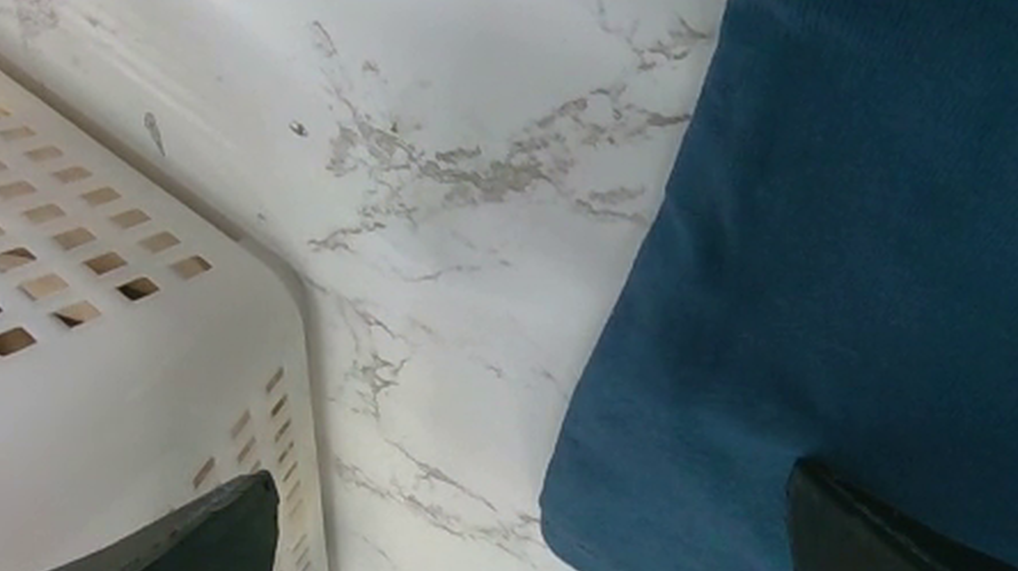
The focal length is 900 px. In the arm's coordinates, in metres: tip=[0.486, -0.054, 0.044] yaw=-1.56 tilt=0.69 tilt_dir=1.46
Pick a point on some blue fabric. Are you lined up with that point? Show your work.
Blue fabric: at (948, 264)
Spot straight below the gripper: (620, 396)
Gap right in the image ≈ 0.044 m
Gap up in the image ≈ 0.051 m
Image right, in the arm's axes = (cos(yaw), sin(yaw)) = (cos(-1.56), sin(-1.56)) = (0.011, -1.000)
Image up, in the arm's axes = (-sin(yaw), cos(yaw)) = (1.000, 0.011)
Move = gap right × image right + gap up × image up = 0.044 × (0.011, -1.000) + 0.051 × (1.000, 0.011) = (0.051, -0.043) m
New position = tip + move = (0.486, -0.054) + (0.051, -0.043) = (0.537, -0.097) m
Length of the move = √(0.051² + (-0.043)²) = 0.067 m
Lined up (within 0.02 m)? 0.067 ≥ 0.02, so no
